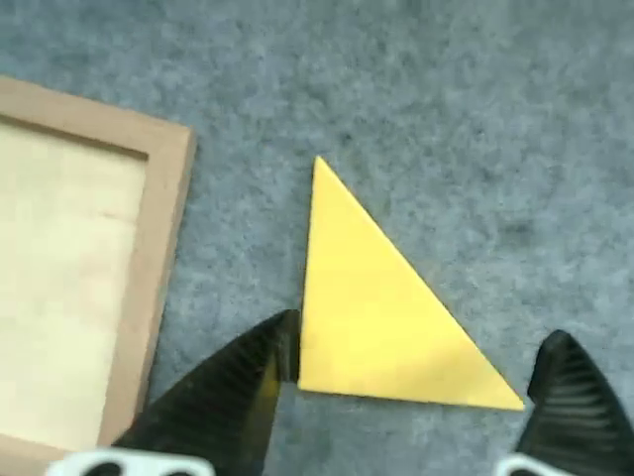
**Question:** If I'm looking through this camera, how far away is the yellow triangle at column 371, row 307 (cm)? Tell me briefly.
**Answer:** 12.5 cm, roughly.

**Question:** Can you tell how far point column 48, row 402 is from the camera (cm)? Tell me briefly.
**Answer:** Looks like 14.2 cm.

**Question:** dist point column 48, row 402 to the yellow triangle at column 371, row 307 (cm)? Tell me briefly.
**Answer:** 10.7 cm

**Question:** What's the camera depth reading for point column 253, row 138 (cm)? Tell me briefly.
**Answer:** The camera is 12.9 cm from point column 253, row 138.

**Question:** please estimate depth for point column 331, row 208
Give it in cm. Tell me briefly.
**Answer:** I'd say 12.7 cm.

**Question:** What's the distance from my viewpoint to point column 229, row 83 (cm)? Tell me briefly.
**Answer:** It's 12.6 cm away.

**Question:** What's the range from the camera to point column 116, row 313 (cm)? Tell me briefly.
**Answer:** Close to 13.6 cm.

**Question:** What's the depth to point column 59, row 266 (cm)? Tell me briefly.
**Answer:** The depth is 13.3 cm.

